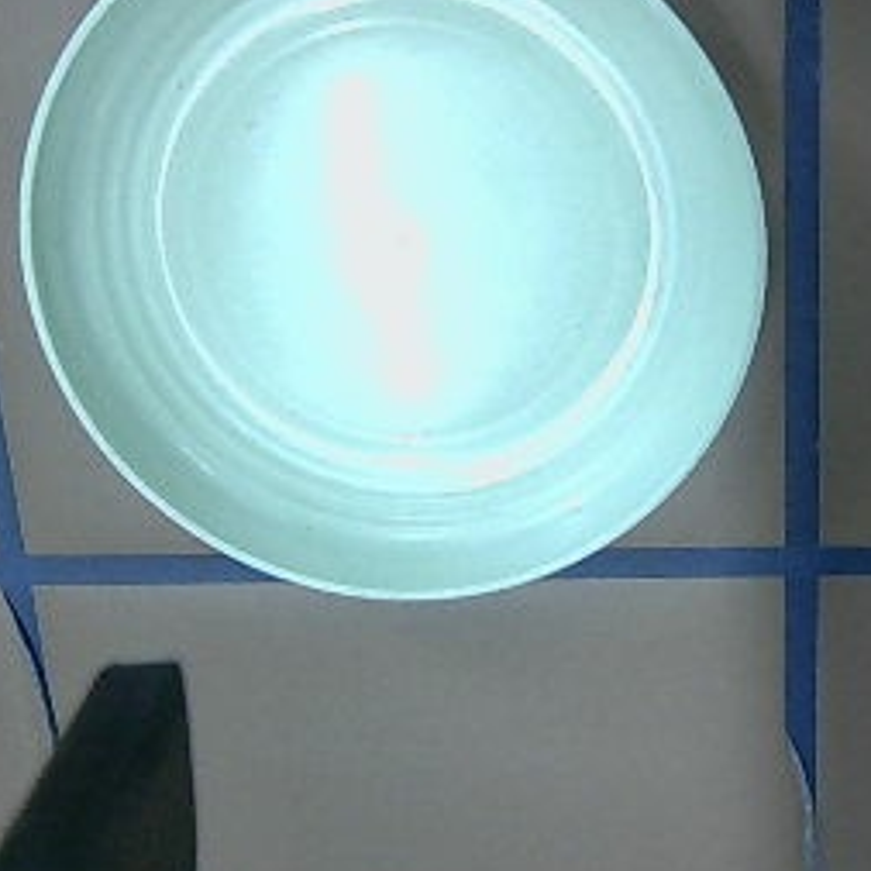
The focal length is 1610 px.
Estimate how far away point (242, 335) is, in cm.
44.9
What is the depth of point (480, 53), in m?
0.418
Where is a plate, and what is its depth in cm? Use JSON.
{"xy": [394, 204], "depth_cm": 43.5}
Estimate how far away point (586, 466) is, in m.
0.446
